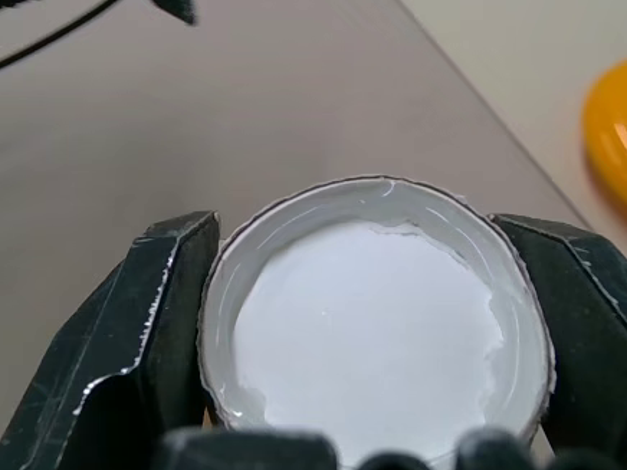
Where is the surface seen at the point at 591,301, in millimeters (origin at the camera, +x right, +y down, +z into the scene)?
(35, 8, 71)

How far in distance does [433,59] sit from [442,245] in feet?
1.27

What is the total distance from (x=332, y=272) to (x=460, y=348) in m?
0.02

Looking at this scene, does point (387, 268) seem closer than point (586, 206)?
Yes

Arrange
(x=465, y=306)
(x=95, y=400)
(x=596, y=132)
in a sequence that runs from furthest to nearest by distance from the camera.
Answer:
(x=596, y=132), (x=465, y=306), (x=95, y=400)

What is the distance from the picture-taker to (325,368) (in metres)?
0.08

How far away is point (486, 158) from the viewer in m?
0.37

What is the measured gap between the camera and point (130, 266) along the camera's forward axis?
76 millimetres

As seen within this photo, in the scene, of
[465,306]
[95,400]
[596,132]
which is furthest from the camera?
[596,132]

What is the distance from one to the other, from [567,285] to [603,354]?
1.1cm

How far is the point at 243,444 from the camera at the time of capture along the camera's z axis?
0.183 feet

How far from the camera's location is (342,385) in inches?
3.05

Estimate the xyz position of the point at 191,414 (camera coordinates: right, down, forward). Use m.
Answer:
(-0.016, 0.024, 0.077)

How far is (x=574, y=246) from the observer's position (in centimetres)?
7.9

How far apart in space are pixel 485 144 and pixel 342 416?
33.8 centimetres

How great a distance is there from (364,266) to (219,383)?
2.8 cm

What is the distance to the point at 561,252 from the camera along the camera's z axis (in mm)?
80

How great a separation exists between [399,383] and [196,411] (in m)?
0.03

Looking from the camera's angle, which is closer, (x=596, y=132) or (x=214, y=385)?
(x=214, y=385)

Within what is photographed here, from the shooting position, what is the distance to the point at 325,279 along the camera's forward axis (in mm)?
88

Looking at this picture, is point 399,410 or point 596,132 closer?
point 399,410

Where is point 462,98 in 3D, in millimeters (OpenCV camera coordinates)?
(110, -101, 413)

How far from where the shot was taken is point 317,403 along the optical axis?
7.6cm
